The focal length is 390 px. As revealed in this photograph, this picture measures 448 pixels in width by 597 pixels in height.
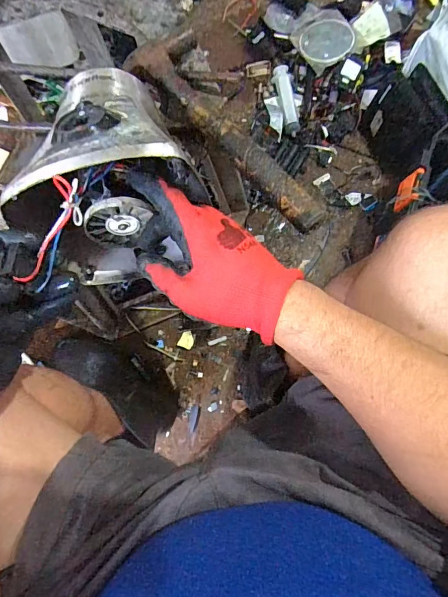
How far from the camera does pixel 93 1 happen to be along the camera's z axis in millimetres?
505

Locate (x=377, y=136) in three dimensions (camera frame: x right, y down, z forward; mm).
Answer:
(314, -332, 799)

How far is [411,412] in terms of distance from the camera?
0.269 metres

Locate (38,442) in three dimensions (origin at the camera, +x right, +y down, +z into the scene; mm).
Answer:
(-170, 132, 358)

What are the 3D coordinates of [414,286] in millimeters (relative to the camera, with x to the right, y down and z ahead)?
(163, -11, 334)

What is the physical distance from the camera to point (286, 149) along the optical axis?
83.6 cm

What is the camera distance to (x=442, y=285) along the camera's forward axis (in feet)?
1.052

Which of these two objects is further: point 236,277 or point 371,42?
point 371,42

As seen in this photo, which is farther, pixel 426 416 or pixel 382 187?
pixel 382 187

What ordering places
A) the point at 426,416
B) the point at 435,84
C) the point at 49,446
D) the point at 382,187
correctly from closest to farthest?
the point at 426,416
the point at 49,446
the point at 435,84
the point at 382,187

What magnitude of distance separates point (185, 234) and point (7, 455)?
240mm

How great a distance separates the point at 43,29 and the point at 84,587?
2.824 feet

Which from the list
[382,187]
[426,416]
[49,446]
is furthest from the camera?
[382,187]

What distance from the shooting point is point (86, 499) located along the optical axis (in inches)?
13.00

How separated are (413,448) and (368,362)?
65 millimetres

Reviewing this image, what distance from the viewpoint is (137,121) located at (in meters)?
0.329

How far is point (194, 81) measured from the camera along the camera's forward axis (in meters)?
0.484

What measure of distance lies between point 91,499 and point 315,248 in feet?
2.080

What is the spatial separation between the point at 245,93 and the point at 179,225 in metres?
0.691

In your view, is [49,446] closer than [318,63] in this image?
Yes

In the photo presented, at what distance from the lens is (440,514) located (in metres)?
0.274

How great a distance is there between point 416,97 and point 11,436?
2.675 ft

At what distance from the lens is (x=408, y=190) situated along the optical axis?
627 millimetres
